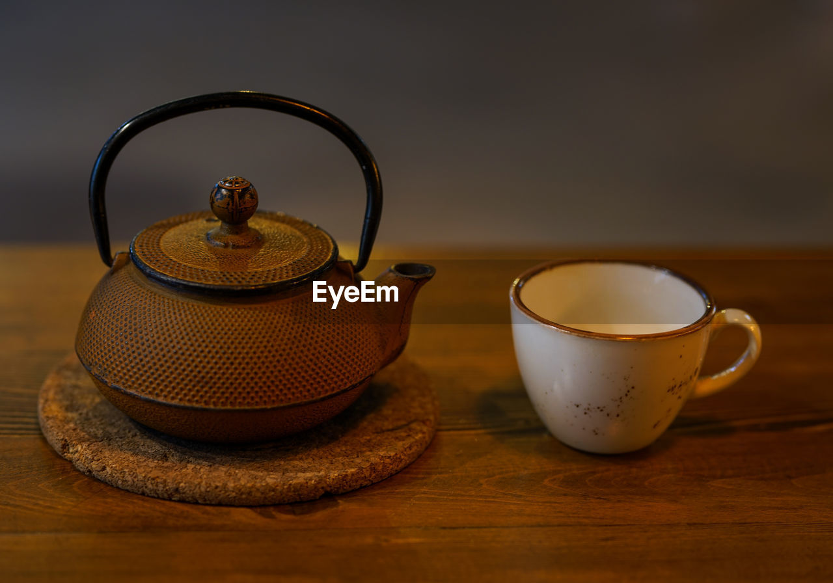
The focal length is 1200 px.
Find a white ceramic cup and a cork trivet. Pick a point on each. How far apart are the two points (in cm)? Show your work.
White ceramic cup: pixel (617, 348), depth ≈ 55.4 cm
Cork trivet: pixel (241, 467), depth ≈ 56.0 cm
Offset in the image plane ≈ 18.3 cm
Depth offset = 56.0 - 55.4 = 0.6 cm
Straight-line distance = sqrt(offset in the image plane^2 + depth offset^2) = sqrt(18.3^2 + 0.6^2) = 18.3 cm
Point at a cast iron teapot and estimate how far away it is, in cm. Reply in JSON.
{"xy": [240, 304], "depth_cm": 54.8}
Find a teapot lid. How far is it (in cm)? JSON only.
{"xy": [233, 246], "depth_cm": 57.0}
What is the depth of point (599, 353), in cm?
55.8
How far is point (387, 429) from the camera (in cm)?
59.9
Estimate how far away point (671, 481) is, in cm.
58.3
